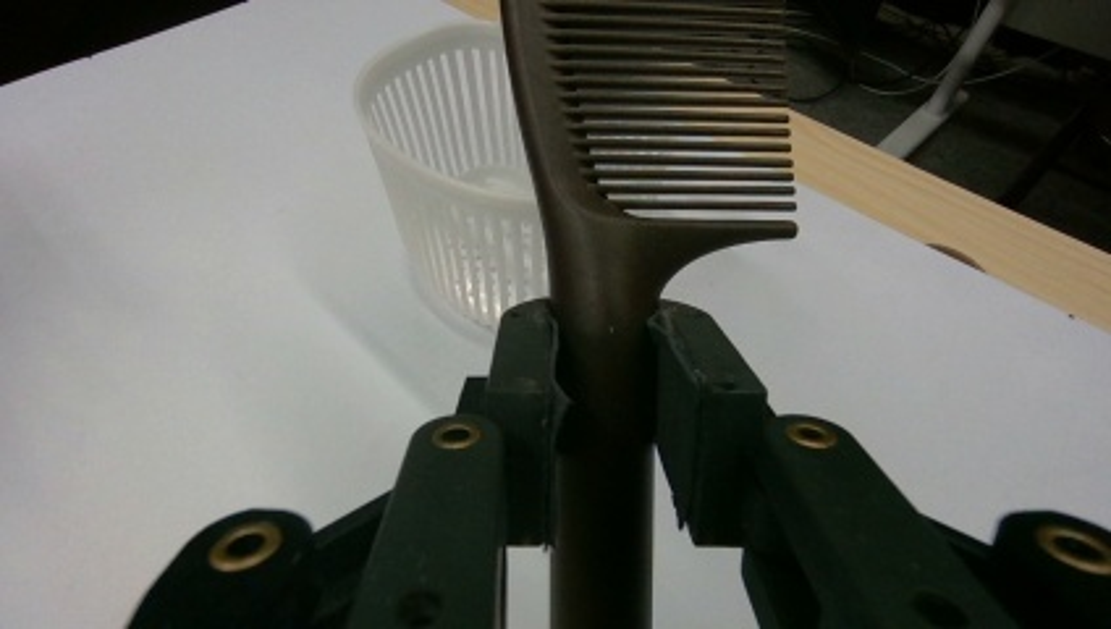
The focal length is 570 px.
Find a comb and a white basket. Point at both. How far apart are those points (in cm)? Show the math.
Comb: at (651, 82), depth ≈ 8.3 cm
White basket: at (433, 98), depth ≈ 28.3 cm
Difference across the image ≈ 10.5 cm
Depth difference = 28.3 − 8.3 = 20.0 cm
Total distance = √(difference across the image² + depth difference²) = √(10.5² + 20.0²) = 22.6 cm
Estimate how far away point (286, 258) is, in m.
0.31
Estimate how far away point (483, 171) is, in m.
0.33
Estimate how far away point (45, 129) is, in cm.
37.3
